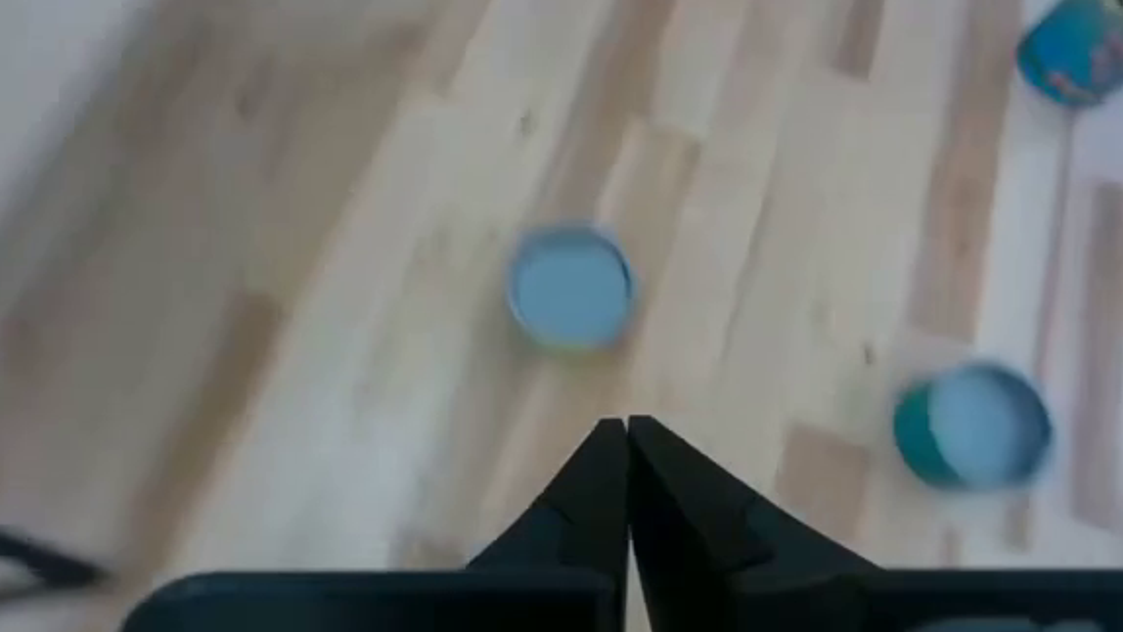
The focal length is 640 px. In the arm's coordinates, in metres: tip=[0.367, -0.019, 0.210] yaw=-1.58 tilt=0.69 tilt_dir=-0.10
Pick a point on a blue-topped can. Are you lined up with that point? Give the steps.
Blue-topped can: pixel (1114, 26)
Going straight down, the gripper lands at: (555, 518)
Gap right in the picture: about 0.305 m
Gap up in the picture: about 0.260 m
Picture right, in the arm's axes = (cos(yaw), sin(yaw)) = (cos(-1.58), sin(-1.58)) = (-0.009, -1.000)
Picture up, in the arm's axes = (-sin(yaw), cos(yaw)) = (1.000, -0.009)
Move = gap right * picture right + gap up * picture up = 0.305 * (-0.009, -1.000) + 0.260 * (1.000, -0.009) = (0.257, -0.307) m
New position = tip + move = (0.367, -0.019) + (0.257, -0.307) = (0.624, -0.326) m
Distance to move = sqrt(0.257^2 + (-0.307)^2) = 0.400 m
Lined up (within 0.02 m)? 0.400 >= 0.02, so no
